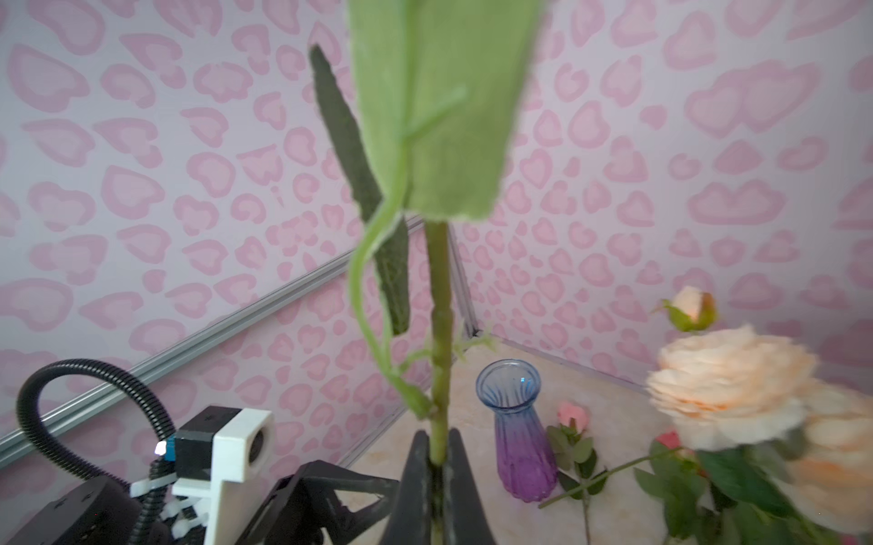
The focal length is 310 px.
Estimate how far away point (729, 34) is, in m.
0.38
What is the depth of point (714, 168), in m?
0.44
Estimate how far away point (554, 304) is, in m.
0.75
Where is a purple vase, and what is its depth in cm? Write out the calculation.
Pixel: (507, 383)
Edge pixels: (503, 360), (530, 501)
Apparent size = √((530 − 503)² + (501 − 360)²) = 144 px
Actual size ≈ 22.8 cm
Distance from the camera = focal length × actual size ÷ apparent size = 310 × 22.8 ÷ 144 = 49.1 cm
